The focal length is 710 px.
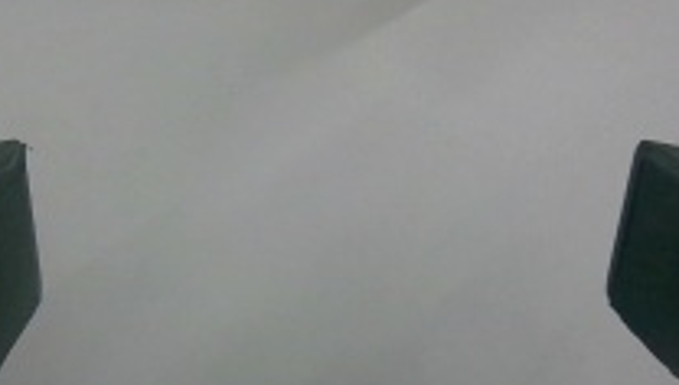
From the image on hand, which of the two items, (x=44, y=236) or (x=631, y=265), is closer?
(x=631, y=265)

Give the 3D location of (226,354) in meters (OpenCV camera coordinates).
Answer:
(-0.023, 0.033, 0.141)

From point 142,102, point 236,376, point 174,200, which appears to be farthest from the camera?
point 142,102

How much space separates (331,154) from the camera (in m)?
0.176

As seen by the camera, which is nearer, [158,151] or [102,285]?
[102,285]

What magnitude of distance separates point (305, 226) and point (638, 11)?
124mm

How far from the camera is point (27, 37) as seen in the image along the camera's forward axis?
0.203 m

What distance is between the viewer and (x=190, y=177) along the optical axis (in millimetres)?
170

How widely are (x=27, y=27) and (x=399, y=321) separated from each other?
0.470 feet

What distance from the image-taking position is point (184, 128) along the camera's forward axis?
7.11 inches

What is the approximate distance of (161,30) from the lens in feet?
0.676

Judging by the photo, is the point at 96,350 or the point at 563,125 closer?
the point at 96,350

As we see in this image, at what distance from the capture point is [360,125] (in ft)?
0.599

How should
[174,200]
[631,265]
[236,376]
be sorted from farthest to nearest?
[174,200], [236,376], [631,265]

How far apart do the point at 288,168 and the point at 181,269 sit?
0.037m

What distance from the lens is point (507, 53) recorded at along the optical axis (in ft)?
0.663

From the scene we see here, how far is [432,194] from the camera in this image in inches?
6.65

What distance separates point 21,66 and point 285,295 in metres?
0.108

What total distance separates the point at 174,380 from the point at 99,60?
4.04 inches

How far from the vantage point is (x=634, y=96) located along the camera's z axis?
19.2 centimetres

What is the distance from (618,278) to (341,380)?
0.059 metres

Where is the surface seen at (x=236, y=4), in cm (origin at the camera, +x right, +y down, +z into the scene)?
(-3.2, -5.7, 21.4)

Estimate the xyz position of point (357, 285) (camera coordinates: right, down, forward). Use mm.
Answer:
(3, 20, 152)
